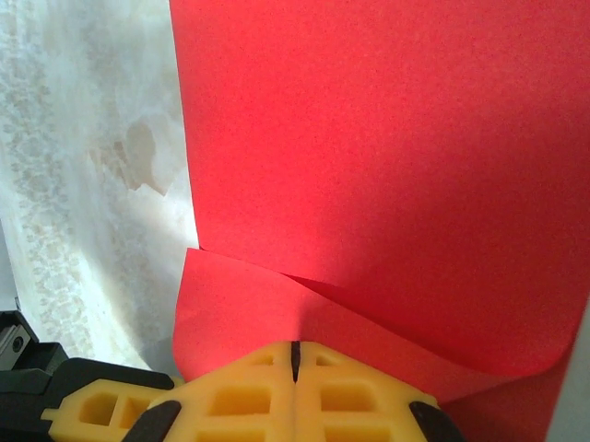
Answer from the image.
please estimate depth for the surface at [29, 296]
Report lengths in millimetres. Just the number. 467
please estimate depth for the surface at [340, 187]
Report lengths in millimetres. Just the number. 76
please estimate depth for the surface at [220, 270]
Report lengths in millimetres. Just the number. 113
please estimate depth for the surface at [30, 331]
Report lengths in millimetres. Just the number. 150
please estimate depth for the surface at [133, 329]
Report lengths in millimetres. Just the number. 193
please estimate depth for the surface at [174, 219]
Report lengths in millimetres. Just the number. 132
